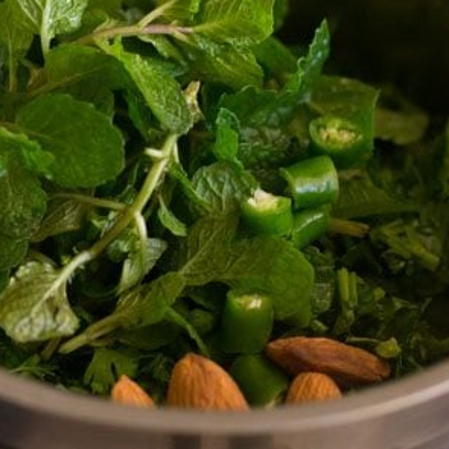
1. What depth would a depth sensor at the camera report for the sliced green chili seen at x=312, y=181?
~0.307 m
